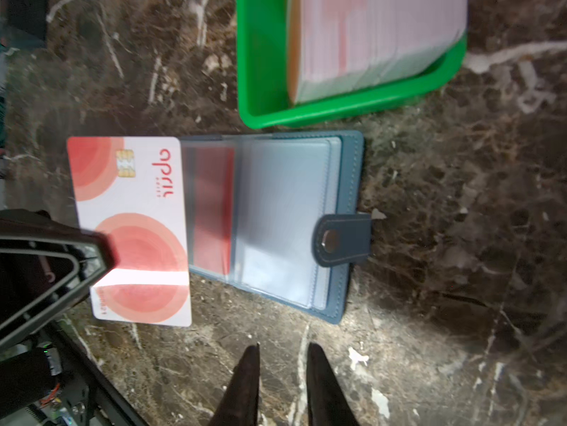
estimated depth of the card at 134,221: 101 millimetres
estimated depth of the open holder at 282,221: 155 millimetres
estimated depth of the spot at pixel 390,223: 132 millimetres
estimated depth of the spot at pixel 134,154: 95 millimetres
